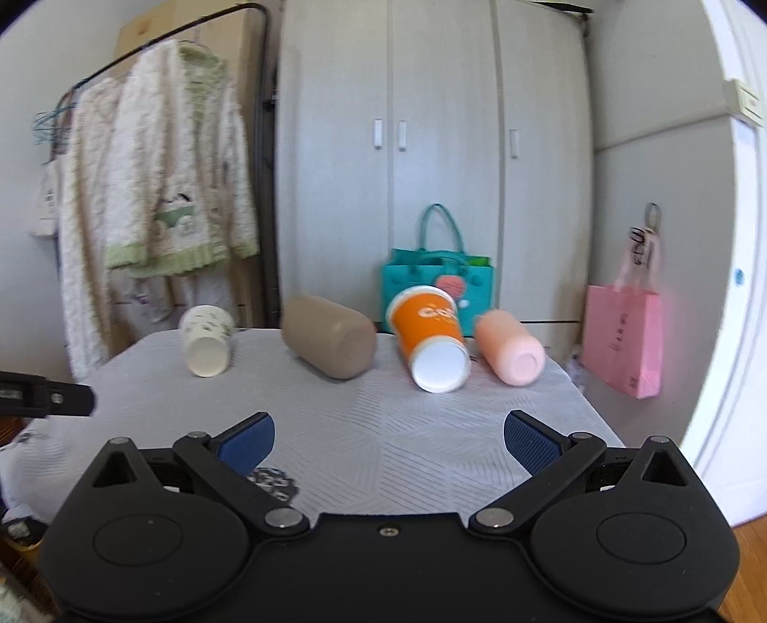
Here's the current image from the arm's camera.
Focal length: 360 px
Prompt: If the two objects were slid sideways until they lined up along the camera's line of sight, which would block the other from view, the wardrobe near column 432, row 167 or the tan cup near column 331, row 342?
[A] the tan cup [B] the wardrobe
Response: A

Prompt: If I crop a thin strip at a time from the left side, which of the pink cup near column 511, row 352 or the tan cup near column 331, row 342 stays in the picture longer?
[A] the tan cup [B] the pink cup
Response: B

